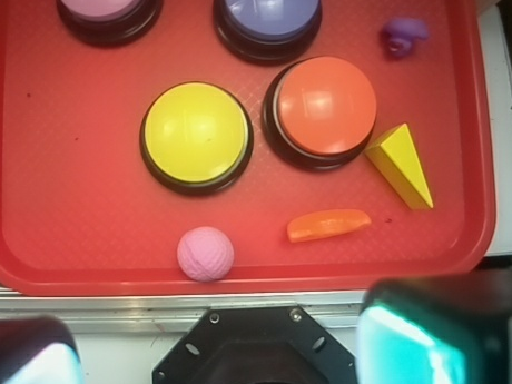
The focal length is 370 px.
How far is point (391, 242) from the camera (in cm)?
29.2
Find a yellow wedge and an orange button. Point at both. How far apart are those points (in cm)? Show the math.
Yellow wedge: pixel (402, 163), depth ~ 26.3 cm
Orange button: pixel (325, 109), depth ~ 25.8 cm
Gap in the image plane ~ 6.9 cm
Depth gap = 26.3 - 25.8 = 0.5 cm
Straight-line distance = sqrt(gap in the image plane**2 + depth gap**2) = sqrt(6.9**2 + 0.5**2) = 6.9 cm
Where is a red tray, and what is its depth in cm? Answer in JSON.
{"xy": [62, 237], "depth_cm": 28.5}
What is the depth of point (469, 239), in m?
0.288
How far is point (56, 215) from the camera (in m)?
0.286
